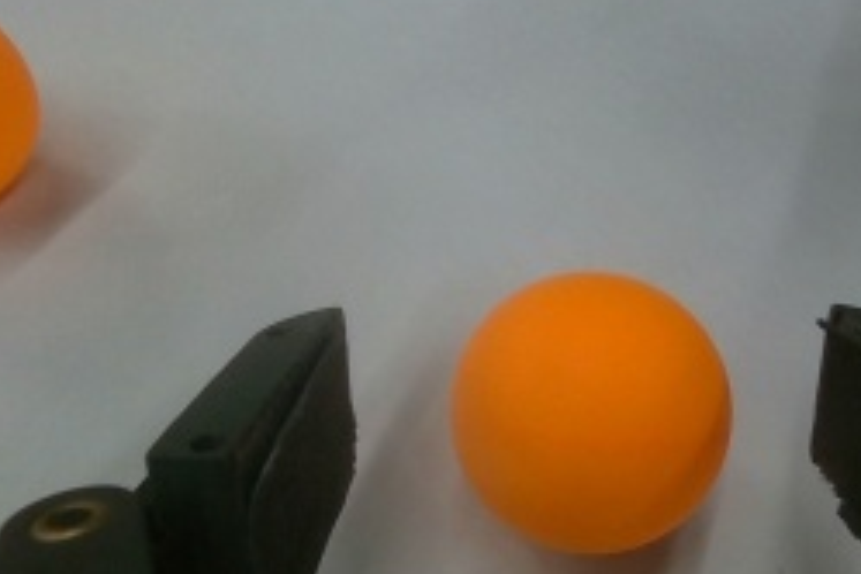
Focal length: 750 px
Set the gripper width for the orange ball: how wide is it in cm?
=> Close to 3.8 cm.
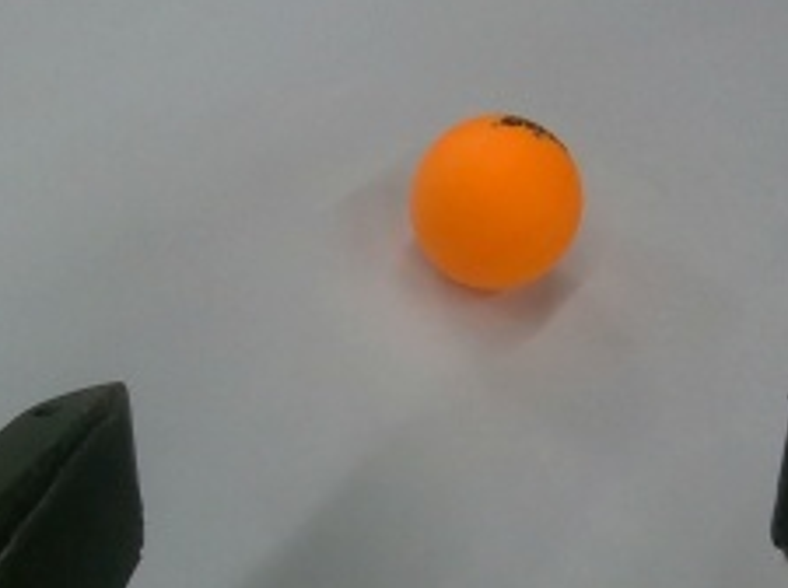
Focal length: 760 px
Set the gripper width for the ball: how wide is it in cm?
=> Close to 3.8 cm.
